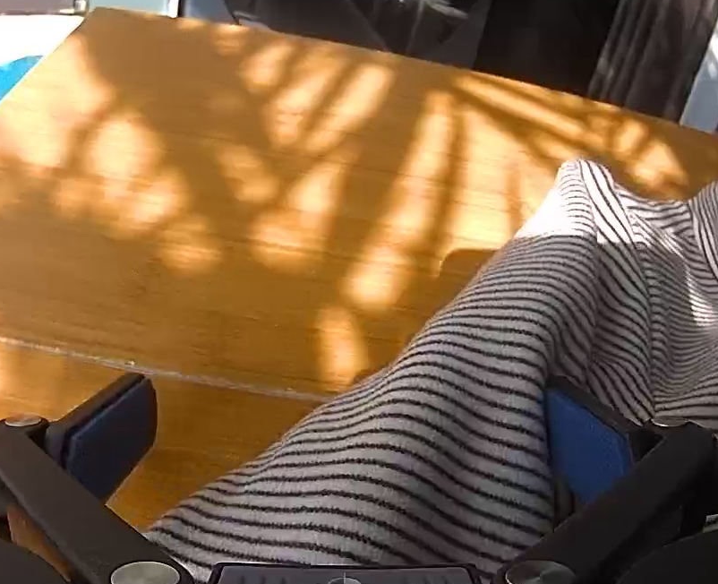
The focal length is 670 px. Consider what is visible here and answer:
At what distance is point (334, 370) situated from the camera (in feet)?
0.630

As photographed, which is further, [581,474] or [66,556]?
[581,474]

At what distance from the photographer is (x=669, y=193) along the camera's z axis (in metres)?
0.328

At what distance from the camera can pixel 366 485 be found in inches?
4.82

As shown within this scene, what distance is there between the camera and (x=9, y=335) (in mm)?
171

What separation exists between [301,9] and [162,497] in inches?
44.74

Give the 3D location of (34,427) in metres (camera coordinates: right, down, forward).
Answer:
(-0.053, 0.024, 0.100)

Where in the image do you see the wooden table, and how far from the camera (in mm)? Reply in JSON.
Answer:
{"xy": [179, 204], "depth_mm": 233}

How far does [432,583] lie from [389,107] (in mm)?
291

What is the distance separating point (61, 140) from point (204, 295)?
10.4cm

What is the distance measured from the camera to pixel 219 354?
186mm

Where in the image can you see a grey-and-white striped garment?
[680,312]

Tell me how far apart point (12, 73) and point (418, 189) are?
0.977 m

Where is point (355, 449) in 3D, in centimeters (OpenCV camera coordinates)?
(-0.1, 3.1, 12.9)

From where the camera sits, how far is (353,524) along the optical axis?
0.118m

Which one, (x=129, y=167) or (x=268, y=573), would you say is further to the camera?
(x=129, y=167)

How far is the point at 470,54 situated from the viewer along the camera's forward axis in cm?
130.4

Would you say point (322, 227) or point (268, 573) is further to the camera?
point (322, 227)

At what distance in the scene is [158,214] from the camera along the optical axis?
0.225 metres
